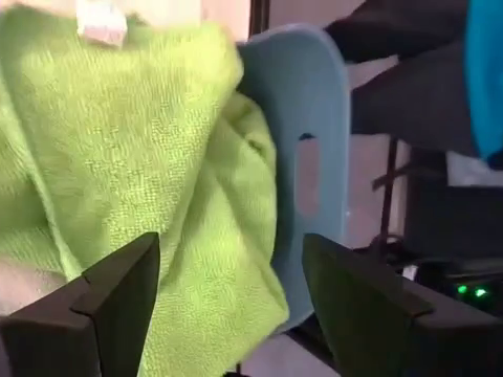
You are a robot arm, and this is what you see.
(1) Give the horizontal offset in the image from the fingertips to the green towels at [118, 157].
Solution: Left: 4.8 cm.
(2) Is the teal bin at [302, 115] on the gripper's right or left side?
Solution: Right.
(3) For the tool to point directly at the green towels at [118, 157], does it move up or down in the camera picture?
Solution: Up.
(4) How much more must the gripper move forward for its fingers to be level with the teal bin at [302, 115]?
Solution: 15.2 cm.
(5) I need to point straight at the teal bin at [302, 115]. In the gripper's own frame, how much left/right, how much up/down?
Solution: Right: 6.0 cm; up: 2.3 cm.
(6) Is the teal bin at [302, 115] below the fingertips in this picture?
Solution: No.
